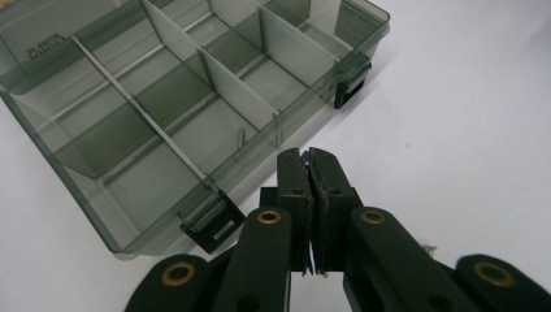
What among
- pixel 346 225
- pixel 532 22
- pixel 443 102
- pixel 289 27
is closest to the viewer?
pixel 346 225

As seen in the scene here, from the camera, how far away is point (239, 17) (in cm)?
20.0

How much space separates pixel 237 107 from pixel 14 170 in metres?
0.147

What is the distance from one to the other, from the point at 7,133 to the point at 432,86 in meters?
0.293

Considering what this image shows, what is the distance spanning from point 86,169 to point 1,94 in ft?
0.199

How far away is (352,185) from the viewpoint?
0.557 ft

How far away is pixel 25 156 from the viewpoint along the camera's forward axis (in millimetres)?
182

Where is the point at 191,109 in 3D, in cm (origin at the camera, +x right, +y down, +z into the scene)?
(-5.7, -3.1, 19.0)

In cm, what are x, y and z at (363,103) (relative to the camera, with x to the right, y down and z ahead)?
(6.0, -3.6, 19.3)

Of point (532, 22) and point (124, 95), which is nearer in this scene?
point (124, 95)

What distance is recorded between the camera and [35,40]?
21.7 cm

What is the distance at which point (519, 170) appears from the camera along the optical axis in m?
0.172

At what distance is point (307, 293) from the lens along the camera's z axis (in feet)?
0.482

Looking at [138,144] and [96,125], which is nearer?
[96,125]

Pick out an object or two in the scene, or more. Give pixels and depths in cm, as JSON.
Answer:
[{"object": "black latch", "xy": [212, 225], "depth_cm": 14.3}]

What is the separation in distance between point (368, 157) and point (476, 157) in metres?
0.068

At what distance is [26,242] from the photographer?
16.0cm

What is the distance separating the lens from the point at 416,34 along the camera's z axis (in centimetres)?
21.7
